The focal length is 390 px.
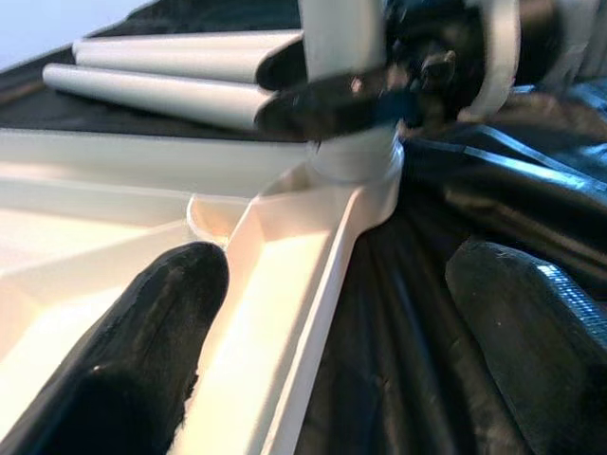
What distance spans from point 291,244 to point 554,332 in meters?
0.15

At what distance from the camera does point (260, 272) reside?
0.645 feet

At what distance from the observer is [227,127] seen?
0.31 m

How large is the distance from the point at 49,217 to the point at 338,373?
0.734 ft

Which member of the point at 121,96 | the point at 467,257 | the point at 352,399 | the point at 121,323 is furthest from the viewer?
the point at 121,96

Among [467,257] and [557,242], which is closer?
[467,257]

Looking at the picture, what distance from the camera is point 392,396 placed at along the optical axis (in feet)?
0.48

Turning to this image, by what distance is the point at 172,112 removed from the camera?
1.094 ft

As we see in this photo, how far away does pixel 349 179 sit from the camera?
8.12 inches

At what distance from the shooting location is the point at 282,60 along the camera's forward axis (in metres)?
0.21

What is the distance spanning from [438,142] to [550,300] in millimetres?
209

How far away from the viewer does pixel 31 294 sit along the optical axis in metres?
0.20

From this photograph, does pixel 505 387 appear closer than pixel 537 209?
Yes

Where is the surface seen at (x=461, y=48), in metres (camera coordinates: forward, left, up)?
(0.148, -0.059, 0.069)

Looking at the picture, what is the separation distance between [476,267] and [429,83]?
0.306ft

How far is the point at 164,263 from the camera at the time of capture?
7.9cm

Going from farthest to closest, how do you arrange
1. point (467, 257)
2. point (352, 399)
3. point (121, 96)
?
1. point (121, 96)
2. point (352, 399)
3. point (467, 257)

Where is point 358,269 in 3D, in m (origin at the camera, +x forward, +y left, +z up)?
(0.194, -0.025, -0.022)

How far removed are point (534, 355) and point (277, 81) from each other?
7.45 inches

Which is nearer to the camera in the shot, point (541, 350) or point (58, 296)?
point (541, 350)

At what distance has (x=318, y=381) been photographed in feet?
0.51

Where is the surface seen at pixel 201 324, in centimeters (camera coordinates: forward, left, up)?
(8.5, 2.4, -2.2)
